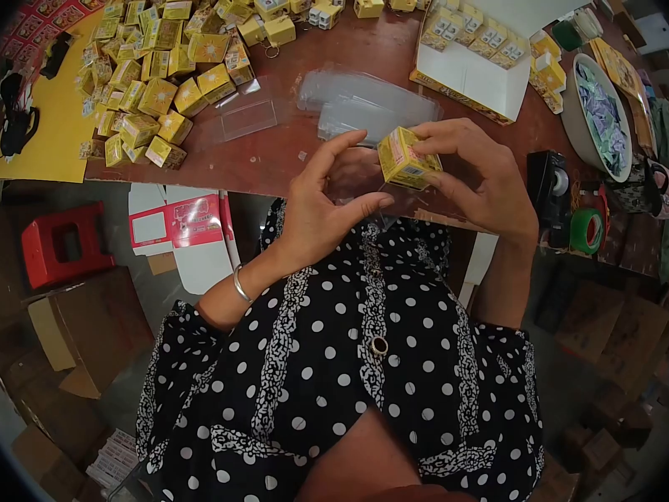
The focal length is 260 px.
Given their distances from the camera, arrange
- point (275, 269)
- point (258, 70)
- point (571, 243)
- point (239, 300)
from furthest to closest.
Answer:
point (571, 243)
point (258, 70)
point (239, 300)
point (275, 269)

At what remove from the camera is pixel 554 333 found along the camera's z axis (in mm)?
1131

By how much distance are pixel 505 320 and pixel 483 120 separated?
0.340 m

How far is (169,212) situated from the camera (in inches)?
29.91

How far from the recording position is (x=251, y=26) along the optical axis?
0.283 meters

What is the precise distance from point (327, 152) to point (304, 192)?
0.043 meters

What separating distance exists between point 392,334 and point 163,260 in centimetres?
92.7

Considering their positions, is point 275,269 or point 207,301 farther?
point 207,301

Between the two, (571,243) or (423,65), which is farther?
(571,243)

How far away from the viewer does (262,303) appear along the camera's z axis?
0.244 m

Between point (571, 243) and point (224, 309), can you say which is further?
point (571, 243)

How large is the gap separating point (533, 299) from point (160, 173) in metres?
1.570

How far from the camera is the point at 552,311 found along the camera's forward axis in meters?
1.067

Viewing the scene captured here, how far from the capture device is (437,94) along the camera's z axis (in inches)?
13.87

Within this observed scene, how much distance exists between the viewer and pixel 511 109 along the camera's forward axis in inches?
14.06

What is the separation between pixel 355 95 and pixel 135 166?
400mm

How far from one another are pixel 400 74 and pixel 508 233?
31.4 cm

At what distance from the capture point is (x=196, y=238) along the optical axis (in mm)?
796

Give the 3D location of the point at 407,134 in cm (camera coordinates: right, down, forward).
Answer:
(7.0, -11.0, 22.3)

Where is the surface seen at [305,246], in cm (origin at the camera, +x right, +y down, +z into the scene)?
(-2.9, -0.5, 25.7)

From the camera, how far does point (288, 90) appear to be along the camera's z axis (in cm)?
34.6

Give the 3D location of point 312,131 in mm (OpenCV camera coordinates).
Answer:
(-34, -180, 362)

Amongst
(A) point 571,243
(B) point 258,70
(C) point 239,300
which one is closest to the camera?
(C) point 239,300
